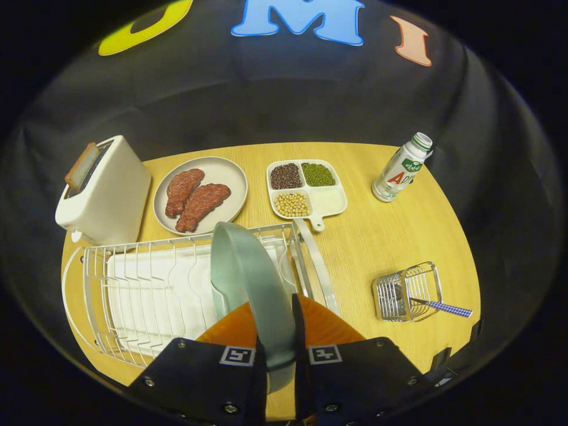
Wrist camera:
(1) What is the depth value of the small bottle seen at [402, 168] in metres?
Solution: 0.314 meters
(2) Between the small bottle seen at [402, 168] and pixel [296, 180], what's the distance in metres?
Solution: 0.218 meters
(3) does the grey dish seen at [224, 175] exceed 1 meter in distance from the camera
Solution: No
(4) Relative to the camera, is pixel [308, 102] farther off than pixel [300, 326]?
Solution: Yes
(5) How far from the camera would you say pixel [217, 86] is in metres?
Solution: 0.363 meters
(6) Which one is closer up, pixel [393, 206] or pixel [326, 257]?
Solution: Pixel [326, 257]
